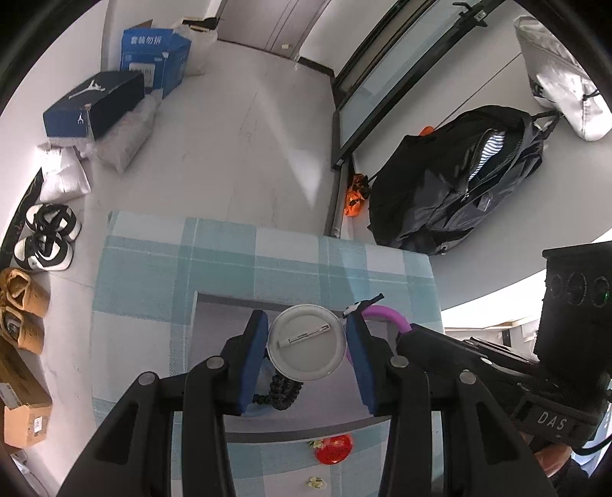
<question>Camera-to-spot at (206, 176) range?</question>
<answer>About 0.729 meters</answer>
<question>The spot at (474, 357) is further than the spot at (458, 380) by how much?</question>
<answer>About 0.024 meters</answer>
<question>which one is more distant the spot at (114, 208) or the spot at (234, 146)</question>
<answer>The spot at (234, 146)</answer>
<question>Could you estimate how far the spot at (352, 434) is from the camera?</question>
<answer>About 0.195 meters</answer>
<question>Need depth of the spot at (342, 397) from the camera.</question>
<answer>About 0.204 meters</answer>
<question>Please give distance of the spot at (206, 176) from the spot at (474, 357).</question>
<answer>About 0.841 meters</answer>
<question>Estimate, in the real 3D scene, the distance from the spot at (114, 208) to the spot at (458, 380).</question>
<answer>About 0.812 meters</answer>
